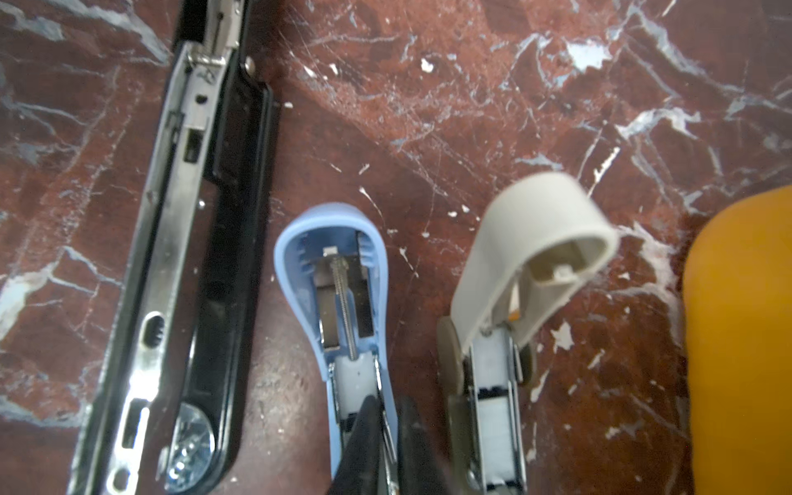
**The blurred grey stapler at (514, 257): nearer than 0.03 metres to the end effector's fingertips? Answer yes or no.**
no

